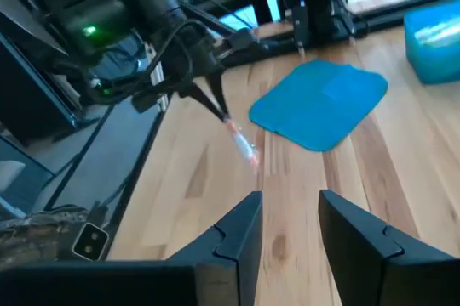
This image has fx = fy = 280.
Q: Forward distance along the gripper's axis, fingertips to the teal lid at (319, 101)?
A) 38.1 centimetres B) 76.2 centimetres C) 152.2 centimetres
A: A
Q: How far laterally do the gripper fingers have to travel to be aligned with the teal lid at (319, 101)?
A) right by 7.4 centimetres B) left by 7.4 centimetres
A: A
